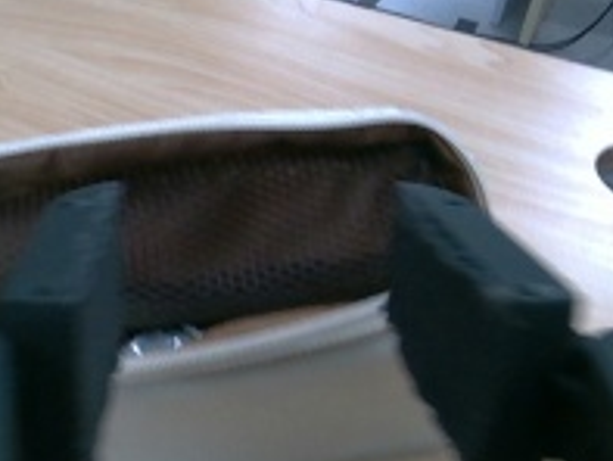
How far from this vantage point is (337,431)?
8.28 inches

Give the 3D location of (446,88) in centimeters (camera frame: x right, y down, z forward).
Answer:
(7.9, -8.2, 40.4)

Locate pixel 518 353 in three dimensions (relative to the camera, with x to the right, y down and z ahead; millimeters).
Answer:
(21, 13, 75)

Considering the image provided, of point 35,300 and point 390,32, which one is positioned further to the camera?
point 390,32

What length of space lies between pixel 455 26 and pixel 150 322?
1.60 meters

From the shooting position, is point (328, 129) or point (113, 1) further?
point (113, 1)

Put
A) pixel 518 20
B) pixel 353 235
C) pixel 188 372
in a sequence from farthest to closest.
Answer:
1. pixel 518 20
2. pixel 353 235
3. pixel 188 372

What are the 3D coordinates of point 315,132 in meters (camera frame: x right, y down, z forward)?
(0.002, -0.029, 0.201)

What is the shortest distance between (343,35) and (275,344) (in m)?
0.33

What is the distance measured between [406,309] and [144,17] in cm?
39.9

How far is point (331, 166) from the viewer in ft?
0.73

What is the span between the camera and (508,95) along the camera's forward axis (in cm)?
40.2

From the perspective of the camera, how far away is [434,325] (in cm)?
8.9

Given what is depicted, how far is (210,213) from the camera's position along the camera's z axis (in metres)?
0.21

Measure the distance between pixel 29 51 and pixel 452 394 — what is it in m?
0.40

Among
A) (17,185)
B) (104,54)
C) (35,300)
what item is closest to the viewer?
(35,300)

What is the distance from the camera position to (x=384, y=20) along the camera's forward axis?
1.486ft

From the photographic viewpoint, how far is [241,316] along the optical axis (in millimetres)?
216

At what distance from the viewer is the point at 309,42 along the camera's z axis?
0.43 meters

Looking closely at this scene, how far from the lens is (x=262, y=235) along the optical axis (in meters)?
0.22

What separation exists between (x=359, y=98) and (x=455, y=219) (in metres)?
0.31

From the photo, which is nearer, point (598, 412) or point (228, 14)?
point (598, 412)

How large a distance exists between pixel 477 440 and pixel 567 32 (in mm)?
1755
